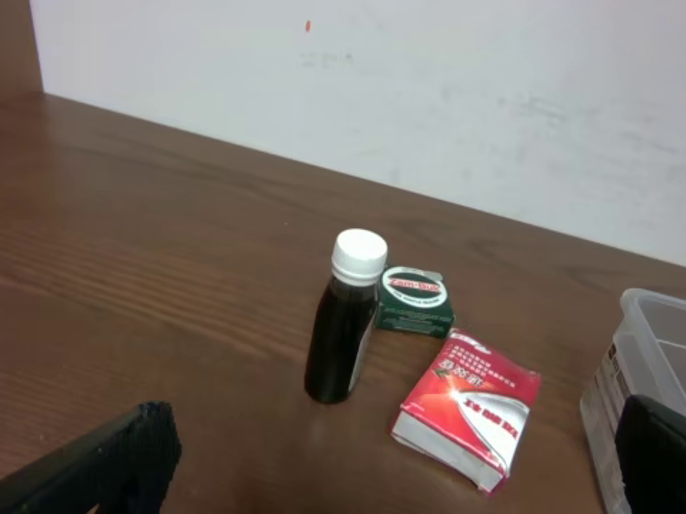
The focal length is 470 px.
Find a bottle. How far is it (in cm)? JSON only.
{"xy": [346, 309], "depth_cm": 26.3}
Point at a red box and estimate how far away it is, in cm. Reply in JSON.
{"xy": [460, 421], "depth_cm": 26.9}
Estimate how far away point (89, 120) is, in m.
0.590
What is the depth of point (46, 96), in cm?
62.5
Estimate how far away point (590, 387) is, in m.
0.341
